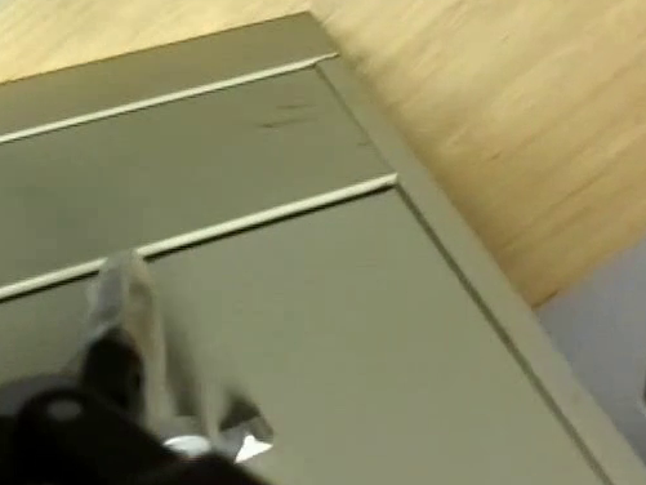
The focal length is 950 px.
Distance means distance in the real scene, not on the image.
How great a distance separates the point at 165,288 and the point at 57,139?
101mm

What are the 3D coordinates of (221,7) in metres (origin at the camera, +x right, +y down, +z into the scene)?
(-0.053, -0.121, 0.482)

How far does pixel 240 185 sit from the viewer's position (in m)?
0.43

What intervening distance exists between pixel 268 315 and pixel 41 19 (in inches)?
7.32

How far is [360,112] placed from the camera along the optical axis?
0.47m

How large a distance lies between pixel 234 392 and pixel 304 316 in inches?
1.84

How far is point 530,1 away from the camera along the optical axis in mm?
579

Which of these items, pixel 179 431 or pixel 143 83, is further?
pixel 143 83

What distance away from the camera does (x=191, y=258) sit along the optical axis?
1.317 ft

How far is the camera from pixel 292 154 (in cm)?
44.4

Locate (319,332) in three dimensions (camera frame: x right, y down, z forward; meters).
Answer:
(-0.002, 0.036, 0.385)

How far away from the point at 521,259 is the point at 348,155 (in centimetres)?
38.3

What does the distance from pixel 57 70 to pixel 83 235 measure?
0.11m

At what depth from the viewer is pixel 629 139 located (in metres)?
0.73

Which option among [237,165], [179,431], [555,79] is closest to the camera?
[179,431]

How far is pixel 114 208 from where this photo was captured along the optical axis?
16.18 inches

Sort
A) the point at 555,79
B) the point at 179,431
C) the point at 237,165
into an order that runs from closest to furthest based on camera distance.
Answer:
the point at 179,431 → the point at 237,165 → the point at 555,79

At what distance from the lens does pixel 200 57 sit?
480 millimetres

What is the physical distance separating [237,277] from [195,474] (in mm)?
304

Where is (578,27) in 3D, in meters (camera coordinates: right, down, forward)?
(0.157, -0.135, 0.616)

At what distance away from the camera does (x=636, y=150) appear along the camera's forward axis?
0.75 meters

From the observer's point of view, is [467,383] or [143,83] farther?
[143,83]
